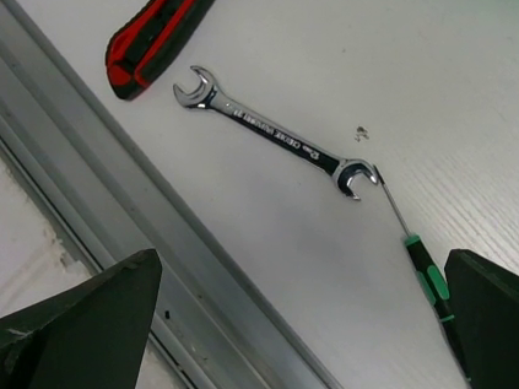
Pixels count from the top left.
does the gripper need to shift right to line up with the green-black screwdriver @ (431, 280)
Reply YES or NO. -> YES.
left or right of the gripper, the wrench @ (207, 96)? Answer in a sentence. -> Relative to the end effector, the wrench @ (207, 96) falls on the left.
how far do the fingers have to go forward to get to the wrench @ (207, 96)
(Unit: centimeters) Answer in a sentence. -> To be level with the wrench @ (207, 96), the gripper must still advance 17.6 centimeters.
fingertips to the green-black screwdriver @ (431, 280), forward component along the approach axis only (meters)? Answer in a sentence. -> Only counting the approach direction, the green-black screwdriver @ (431, 280) is forward of the fingertip plane by 0.062 meters.
